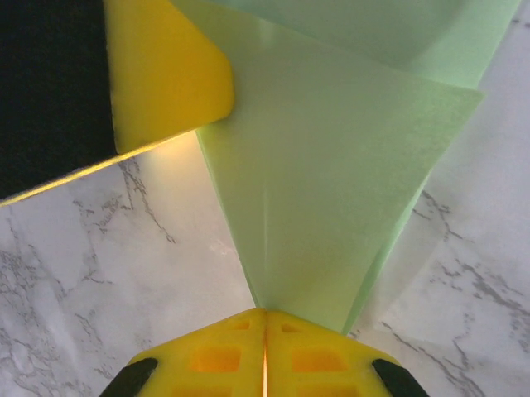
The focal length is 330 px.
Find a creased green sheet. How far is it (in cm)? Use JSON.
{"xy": [334, 136], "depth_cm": 7.9}
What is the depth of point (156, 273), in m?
0.113
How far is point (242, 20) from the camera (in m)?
0.086
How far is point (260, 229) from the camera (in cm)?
9.3
